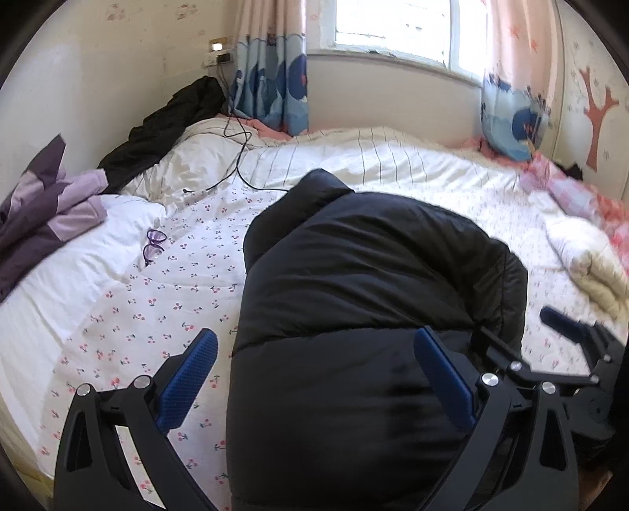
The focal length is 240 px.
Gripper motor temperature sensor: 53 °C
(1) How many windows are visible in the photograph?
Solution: One window
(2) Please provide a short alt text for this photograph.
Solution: Robotic grippers are positioned in front of a dark padded item lying on an unmade bed beneath a window.
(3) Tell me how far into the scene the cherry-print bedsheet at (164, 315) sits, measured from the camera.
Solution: Approximately 326 mm.
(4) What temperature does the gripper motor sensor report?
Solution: 53 °C
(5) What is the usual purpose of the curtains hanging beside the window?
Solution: They are normally used to block light and provide privacy.
